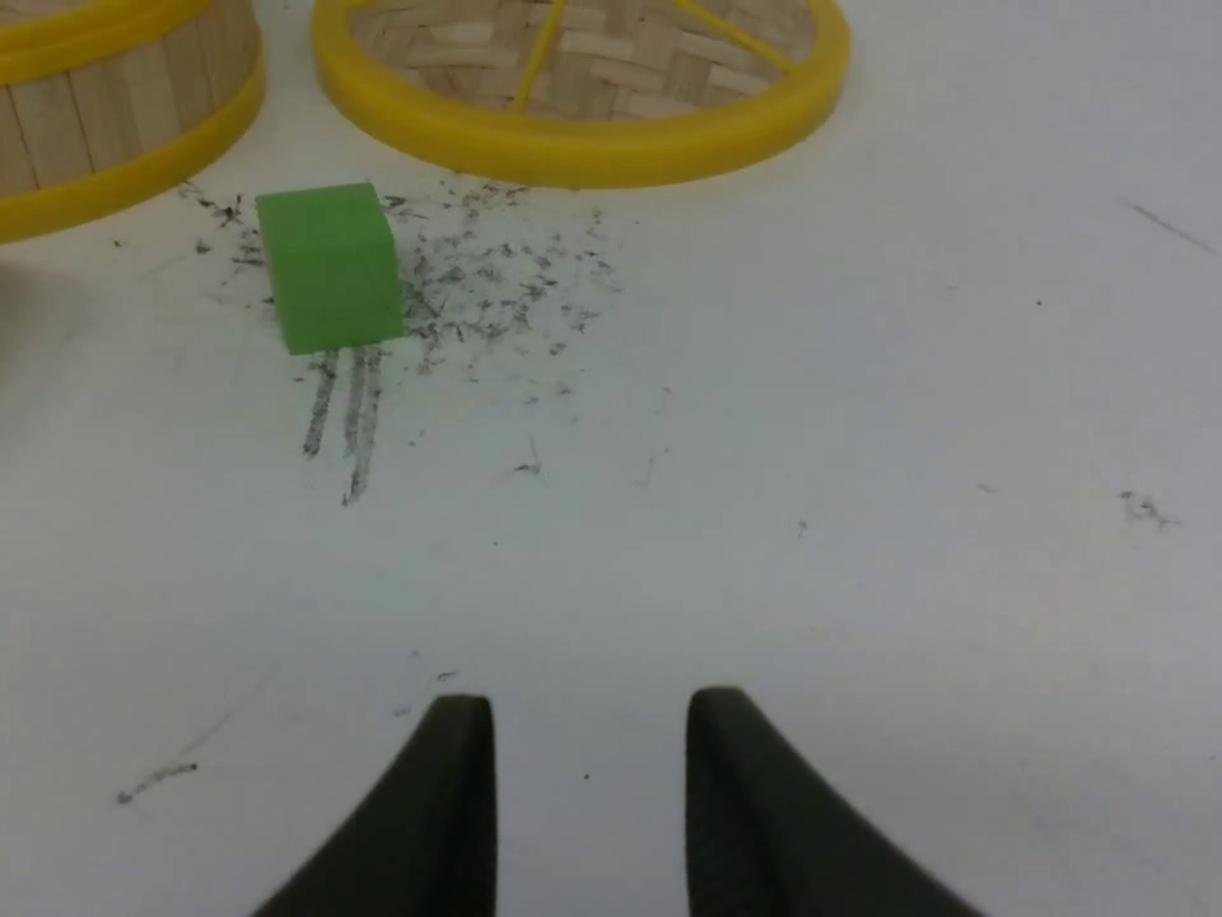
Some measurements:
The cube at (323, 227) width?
3.6 cm
